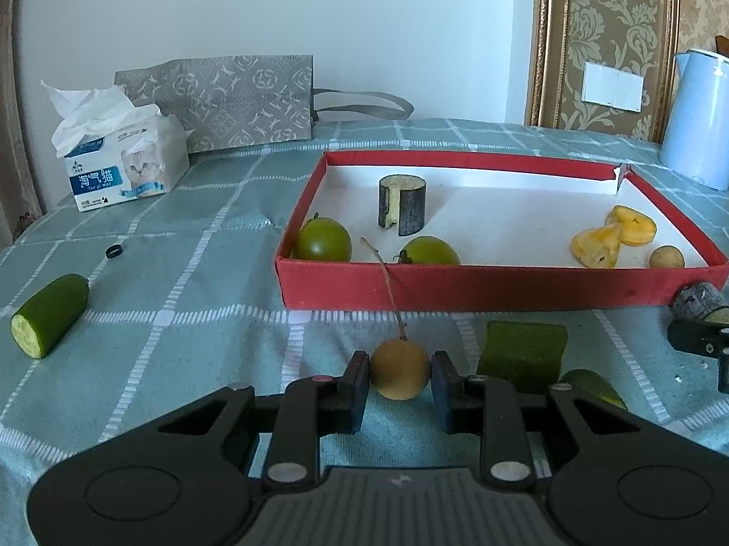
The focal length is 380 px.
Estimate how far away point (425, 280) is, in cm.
19.9
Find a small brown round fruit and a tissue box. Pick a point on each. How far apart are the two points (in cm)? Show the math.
Small brown round fruit: at (399, 363), depth ≈ 13.9 cm
Tissue box: at (142, 160), depth ≈ 32.1 cm
Gap across the image ≈ 31.0 cm
Depth gap = 32.1 − 13.9 = 18.2 cm
Straight-line distance = √(gap across the image² + depth gap²) = √(31.0² + 18.2²) = 35.9 cm
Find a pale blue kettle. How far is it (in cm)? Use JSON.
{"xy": [703, 148], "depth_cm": 46.3}
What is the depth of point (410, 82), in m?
0.74
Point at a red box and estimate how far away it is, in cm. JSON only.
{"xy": [311, 285], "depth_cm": 19.9}
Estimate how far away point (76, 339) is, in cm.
17.3
